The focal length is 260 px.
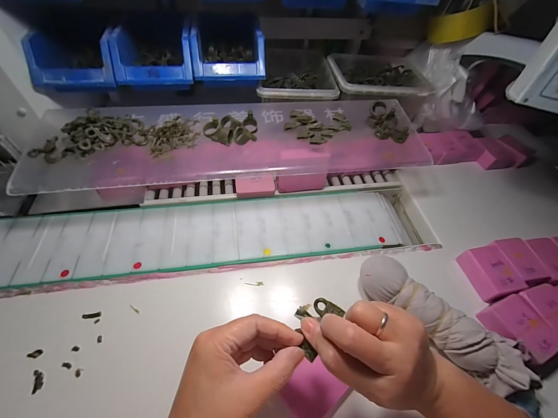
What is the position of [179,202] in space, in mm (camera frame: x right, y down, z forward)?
(-176, -11, 452)

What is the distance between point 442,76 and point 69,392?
781 mm

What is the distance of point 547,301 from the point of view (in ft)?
1.17

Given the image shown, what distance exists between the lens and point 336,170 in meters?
0.51

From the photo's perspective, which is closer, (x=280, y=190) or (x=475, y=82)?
(x=280, y=190)

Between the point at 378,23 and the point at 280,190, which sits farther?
the point at 378,23

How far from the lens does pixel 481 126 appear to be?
61.1 cm

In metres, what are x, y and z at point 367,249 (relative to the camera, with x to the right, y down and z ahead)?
(0.146, 0.067, 0.422)

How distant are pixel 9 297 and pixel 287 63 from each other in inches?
25.97

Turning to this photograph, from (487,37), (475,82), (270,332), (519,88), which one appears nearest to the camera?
(270,332)

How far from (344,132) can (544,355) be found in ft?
1.31

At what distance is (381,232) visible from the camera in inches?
17.20

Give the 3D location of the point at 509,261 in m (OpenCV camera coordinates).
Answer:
(0.353, 0.080, 0.391)

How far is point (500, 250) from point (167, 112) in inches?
23.32

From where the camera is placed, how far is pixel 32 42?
0.40 m

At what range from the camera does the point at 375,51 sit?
2.158 feet

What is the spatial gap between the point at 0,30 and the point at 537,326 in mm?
841

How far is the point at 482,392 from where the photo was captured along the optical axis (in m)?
0.22

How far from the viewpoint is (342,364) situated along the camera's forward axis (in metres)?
0.19

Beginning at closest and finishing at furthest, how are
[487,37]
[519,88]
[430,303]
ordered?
1. [430,303]
2. [519,88]
3. [487,37]

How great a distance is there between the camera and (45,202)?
437mm

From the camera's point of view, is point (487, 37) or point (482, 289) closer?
point (482, 289)

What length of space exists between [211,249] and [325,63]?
46.9 centimetres
